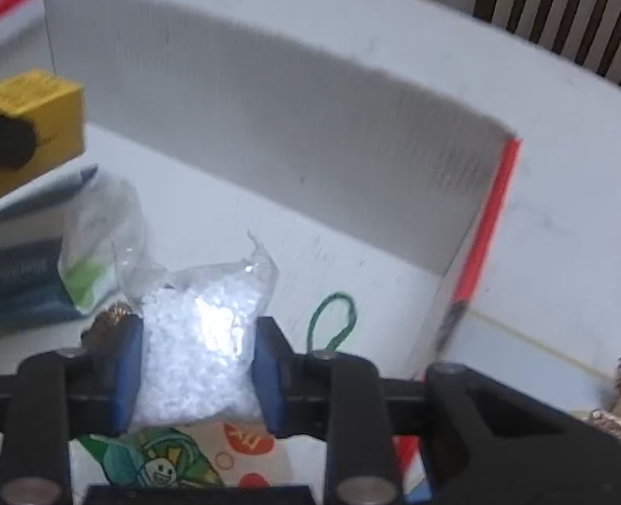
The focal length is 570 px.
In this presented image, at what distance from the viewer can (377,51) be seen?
17.56 inches

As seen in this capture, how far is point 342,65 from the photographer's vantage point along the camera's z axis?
0.25 m

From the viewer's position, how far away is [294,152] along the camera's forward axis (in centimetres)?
30.1

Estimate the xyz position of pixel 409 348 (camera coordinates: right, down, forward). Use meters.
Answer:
(0.052, 0.049, 0.291)

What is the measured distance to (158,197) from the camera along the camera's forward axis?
32.8cm

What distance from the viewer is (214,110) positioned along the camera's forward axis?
11.97 inches

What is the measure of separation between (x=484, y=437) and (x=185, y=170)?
0.30 m

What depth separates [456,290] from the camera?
18.9 cm

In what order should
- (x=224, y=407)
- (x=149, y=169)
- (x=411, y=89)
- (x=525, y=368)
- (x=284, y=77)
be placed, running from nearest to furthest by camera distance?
(x=224, y=407) → (x=411, y=89) → (x=284, y=77) → (x=525, y=368) → (x=149, y=169)

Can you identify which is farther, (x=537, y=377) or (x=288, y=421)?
(x=537, y=377)

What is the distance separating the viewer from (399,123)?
0.849ft

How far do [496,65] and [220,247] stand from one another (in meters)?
0.30

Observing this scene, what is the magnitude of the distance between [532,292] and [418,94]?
0.15m

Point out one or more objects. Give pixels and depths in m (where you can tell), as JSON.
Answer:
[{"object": "box", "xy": [252, 86], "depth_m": 0.282}, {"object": "dark label", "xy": [30, 278]}, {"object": "colourful packet", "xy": [168, 462], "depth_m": 0.196}]

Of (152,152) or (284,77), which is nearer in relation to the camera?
(284,77)

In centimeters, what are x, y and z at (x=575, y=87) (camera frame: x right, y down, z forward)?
(24.4, -13.9, 45.8)

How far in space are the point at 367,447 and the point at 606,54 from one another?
46.10 inches

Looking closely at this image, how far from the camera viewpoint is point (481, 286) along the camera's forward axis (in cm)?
32.2
